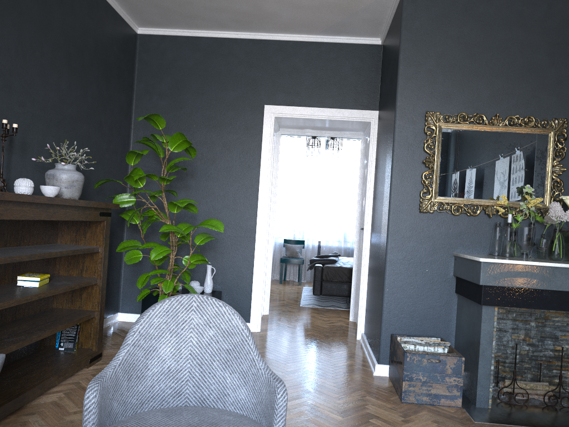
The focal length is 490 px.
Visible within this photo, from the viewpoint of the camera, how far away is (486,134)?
3713mm

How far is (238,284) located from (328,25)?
2659 millimetres

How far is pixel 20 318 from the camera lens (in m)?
3.22

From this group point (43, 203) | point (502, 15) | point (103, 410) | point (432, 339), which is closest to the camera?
point (103, 410)

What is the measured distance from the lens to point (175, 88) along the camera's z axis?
5.04m

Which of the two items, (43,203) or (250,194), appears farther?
(250,194)

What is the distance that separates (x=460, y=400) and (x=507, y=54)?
2539mm

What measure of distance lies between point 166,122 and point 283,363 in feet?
8.85

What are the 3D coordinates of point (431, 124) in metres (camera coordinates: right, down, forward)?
(1.11, -0.73, 3.72)

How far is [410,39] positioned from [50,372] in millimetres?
3437

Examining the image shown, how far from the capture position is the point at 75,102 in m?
3.88

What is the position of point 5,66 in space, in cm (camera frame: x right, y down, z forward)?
(-170, -94, 300)

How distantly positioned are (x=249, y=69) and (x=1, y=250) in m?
3.03

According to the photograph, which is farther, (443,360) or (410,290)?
(410,290)

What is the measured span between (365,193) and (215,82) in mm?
2115

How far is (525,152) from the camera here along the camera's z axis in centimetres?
370

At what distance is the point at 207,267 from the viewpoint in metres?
4.74

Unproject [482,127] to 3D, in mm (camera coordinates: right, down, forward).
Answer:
(1489, -709, 3704)

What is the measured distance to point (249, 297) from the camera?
4.98 metres

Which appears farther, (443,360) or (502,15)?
(502,15)

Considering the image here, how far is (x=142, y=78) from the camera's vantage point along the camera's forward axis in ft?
16.6

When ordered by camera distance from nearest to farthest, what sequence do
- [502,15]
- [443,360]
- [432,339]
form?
[443,360], [432,339], [502,15]

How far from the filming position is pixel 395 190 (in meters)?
3.77
